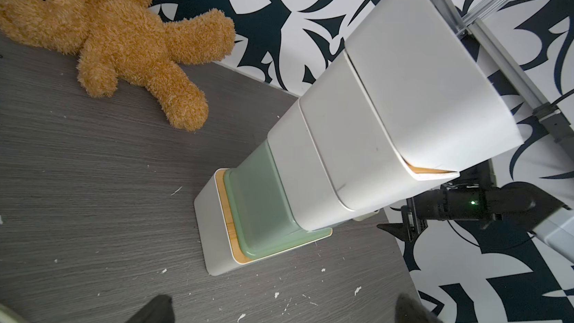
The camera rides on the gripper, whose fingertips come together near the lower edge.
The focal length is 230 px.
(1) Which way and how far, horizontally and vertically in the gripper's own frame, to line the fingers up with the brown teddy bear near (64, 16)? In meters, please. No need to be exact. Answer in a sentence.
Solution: To line the gripper up with the brown teddy bear near (64, 16) in its own frame, it should move 0.29 meters left and 0.13 meters up.
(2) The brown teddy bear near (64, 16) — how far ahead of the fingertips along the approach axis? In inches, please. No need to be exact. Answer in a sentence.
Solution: The brown teddy bear near (64, 16) lies ahead of the gripper tips, along the gripper axis, by 12 inches.
